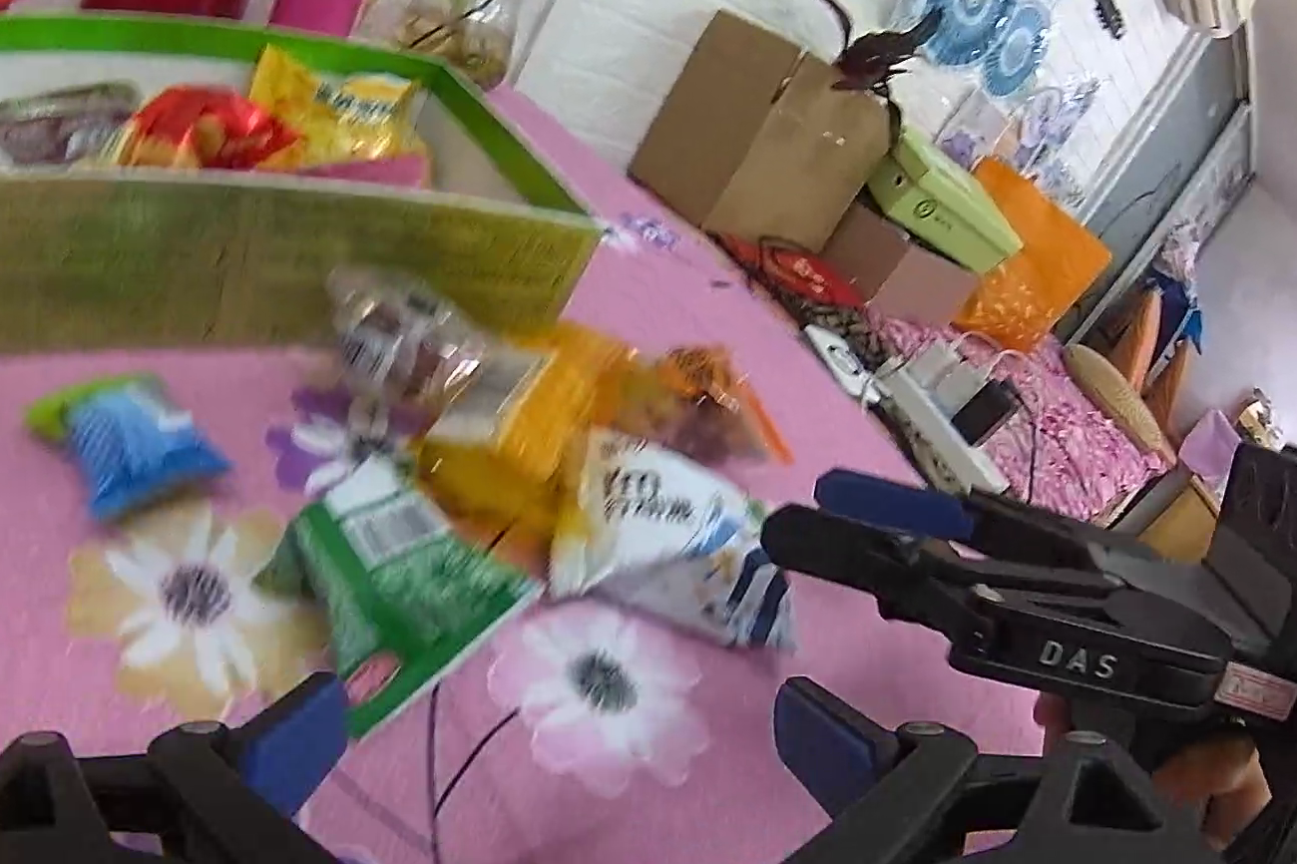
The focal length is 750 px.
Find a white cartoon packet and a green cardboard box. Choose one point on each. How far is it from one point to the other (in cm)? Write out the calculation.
White cartoon packet: at (665, 528), depth ≈ 22.9 cm
Green cardboard box: at (226, 268), depth ≈ 21.9 cm
Gap in the image plane ≈ 16.7 cm
Depth gap = 22.9 - 21.9 = 1.0 cm
Total distance = √(gap in the image plane² + depth gap²) = √(16.7² + 1.0²) = 16.7 cm
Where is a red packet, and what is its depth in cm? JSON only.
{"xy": [197, 124], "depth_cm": 20.6}
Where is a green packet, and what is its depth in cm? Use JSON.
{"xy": [396, 588], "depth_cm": 17.3}
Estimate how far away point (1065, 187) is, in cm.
145.4
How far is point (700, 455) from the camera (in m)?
0.310
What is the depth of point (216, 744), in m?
0.091
